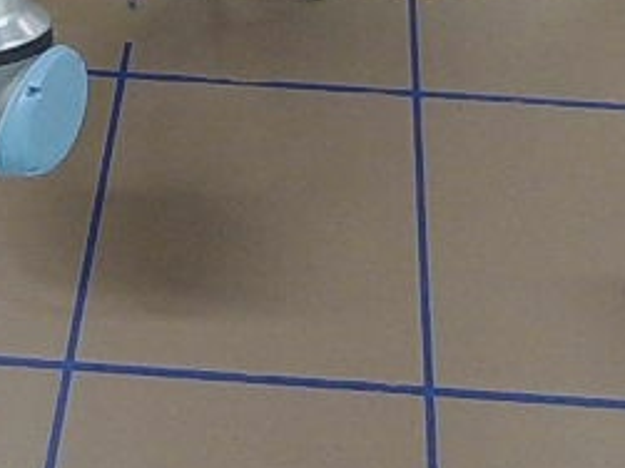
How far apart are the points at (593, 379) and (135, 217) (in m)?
0.555
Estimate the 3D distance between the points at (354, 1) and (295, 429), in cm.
61.6
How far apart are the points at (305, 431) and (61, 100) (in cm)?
45.8
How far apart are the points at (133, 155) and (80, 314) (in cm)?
22.1
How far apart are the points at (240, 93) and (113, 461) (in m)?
0.493
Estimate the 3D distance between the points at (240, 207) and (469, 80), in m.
0.367
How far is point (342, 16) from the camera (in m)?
1.311
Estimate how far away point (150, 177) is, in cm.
116.0
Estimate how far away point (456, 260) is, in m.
1.093
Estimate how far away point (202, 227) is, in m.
1.118
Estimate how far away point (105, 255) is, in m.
1.097
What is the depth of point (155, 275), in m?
1.085
